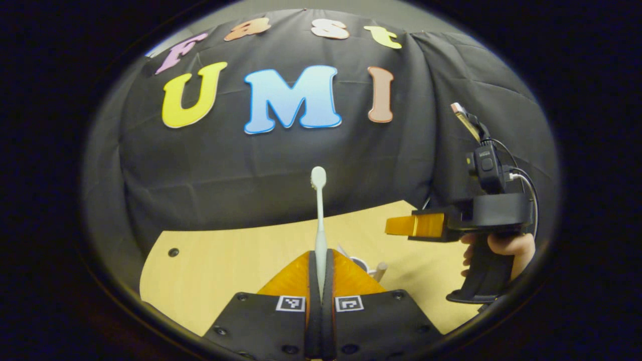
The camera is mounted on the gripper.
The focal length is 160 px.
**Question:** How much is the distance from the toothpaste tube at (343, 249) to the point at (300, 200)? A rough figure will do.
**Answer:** About 39 centimetres

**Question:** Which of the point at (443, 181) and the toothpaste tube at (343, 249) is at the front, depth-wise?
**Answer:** The toothpaste tube at (343, 249)

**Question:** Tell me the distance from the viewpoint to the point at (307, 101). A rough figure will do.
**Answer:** About 63 centimetres

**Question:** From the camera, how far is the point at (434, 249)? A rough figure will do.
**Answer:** About 42 centimetres

